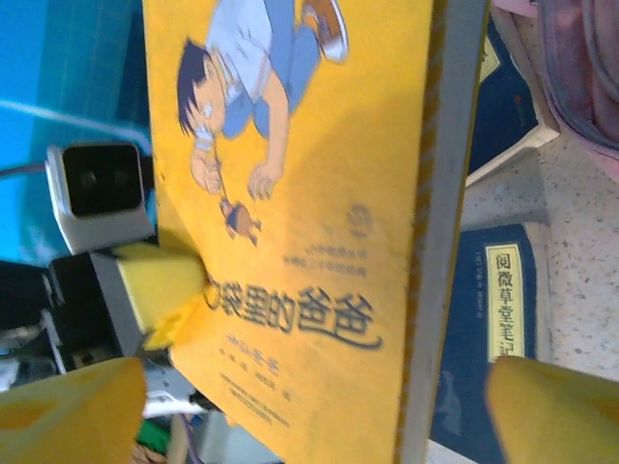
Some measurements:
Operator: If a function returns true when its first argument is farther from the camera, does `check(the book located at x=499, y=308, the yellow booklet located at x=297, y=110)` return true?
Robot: yes
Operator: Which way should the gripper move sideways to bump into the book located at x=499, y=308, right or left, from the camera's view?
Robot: right
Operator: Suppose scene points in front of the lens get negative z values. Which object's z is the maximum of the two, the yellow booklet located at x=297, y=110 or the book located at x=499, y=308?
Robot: the yellow booklet
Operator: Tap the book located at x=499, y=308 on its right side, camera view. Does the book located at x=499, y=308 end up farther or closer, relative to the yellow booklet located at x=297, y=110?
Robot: closer
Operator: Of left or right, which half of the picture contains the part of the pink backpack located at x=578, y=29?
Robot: right
